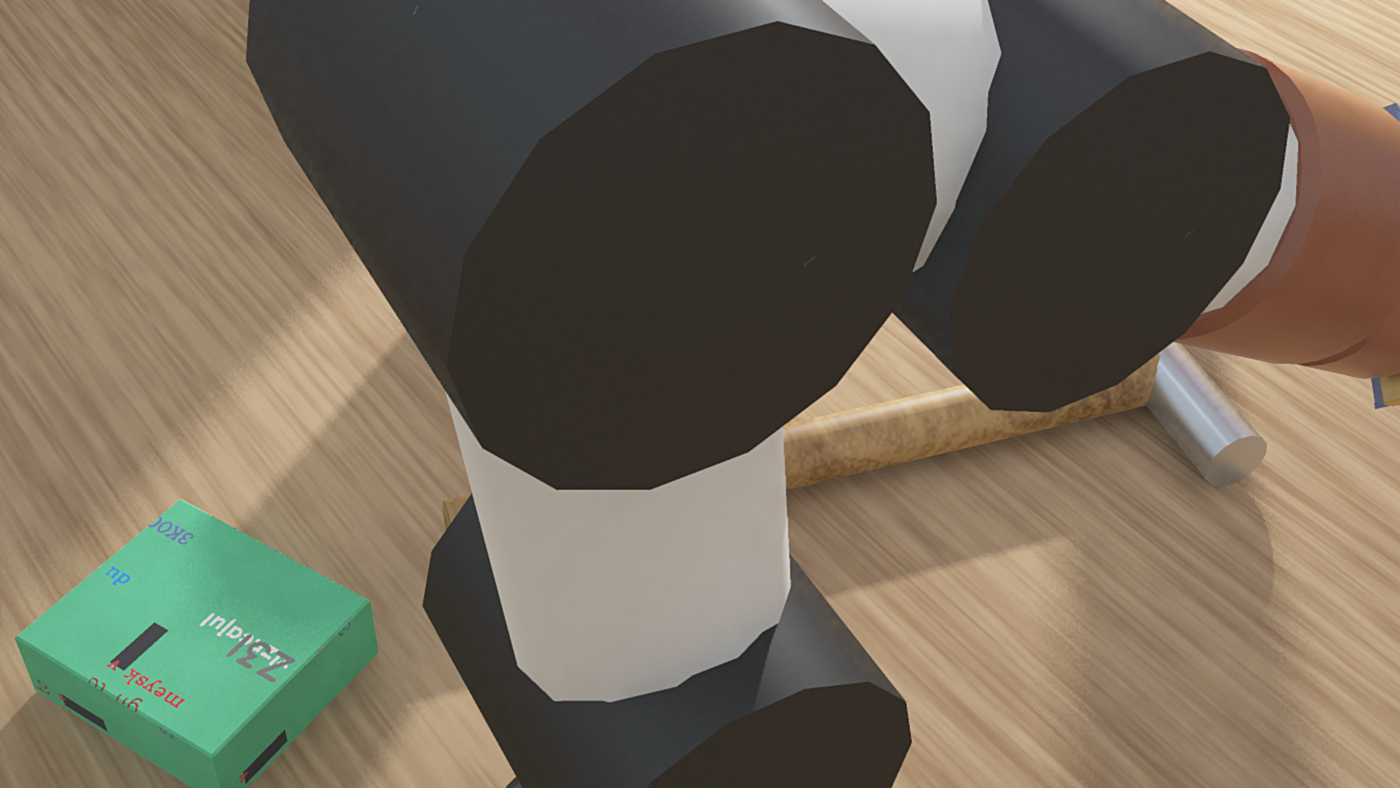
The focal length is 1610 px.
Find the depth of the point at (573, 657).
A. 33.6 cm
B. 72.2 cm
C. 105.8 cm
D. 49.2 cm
A.
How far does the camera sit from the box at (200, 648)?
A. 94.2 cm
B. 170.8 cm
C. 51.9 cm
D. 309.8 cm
C.
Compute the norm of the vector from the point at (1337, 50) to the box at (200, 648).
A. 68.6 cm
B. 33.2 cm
A.
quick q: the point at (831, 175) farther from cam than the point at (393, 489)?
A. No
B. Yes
A.
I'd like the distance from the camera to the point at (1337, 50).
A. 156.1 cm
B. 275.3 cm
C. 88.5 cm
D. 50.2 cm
C.
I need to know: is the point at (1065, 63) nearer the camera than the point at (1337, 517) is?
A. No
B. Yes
B.
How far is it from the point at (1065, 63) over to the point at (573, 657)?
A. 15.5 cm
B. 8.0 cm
A.
